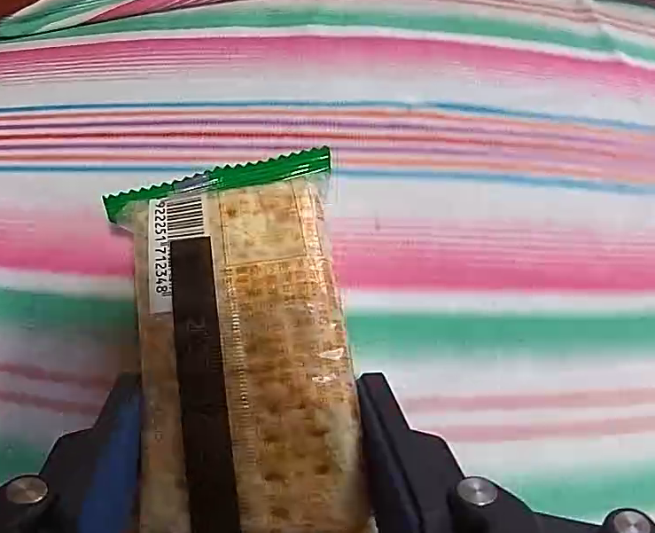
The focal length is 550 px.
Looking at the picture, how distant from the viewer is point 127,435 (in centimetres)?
9.6

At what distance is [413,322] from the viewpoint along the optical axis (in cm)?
14.3

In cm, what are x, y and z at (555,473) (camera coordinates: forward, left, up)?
(12.2, -5.8, -5.2)

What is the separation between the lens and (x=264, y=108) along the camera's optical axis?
0.595 ft

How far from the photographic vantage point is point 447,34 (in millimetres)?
205

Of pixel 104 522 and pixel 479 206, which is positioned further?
pixel 479 206

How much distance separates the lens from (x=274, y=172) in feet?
0.47

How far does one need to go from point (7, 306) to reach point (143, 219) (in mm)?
53

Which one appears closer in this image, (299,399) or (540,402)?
(299,399)

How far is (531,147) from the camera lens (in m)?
0.18

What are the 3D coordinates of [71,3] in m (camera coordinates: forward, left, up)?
(0.206, 0.113, 0.120)

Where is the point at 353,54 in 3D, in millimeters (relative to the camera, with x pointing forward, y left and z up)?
(197, -11, 80)

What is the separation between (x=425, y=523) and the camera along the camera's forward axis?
0.248 ft

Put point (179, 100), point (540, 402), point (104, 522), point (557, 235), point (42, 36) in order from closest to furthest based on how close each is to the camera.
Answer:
point (104, 522), point (540, 402), point (557, 235), point (179, 100), point (42, 36)

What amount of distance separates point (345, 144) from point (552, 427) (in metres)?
0.11

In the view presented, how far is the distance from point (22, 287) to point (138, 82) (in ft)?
0.30

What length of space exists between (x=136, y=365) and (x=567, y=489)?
0.12m

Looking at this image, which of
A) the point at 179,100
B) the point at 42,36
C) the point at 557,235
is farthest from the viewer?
the point at 42,36

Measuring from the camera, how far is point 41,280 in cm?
14.4

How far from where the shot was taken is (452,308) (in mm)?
145

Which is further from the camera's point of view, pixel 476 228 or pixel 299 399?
pixel 476 228

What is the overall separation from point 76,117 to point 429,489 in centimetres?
17.0

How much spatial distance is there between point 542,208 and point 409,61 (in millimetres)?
77
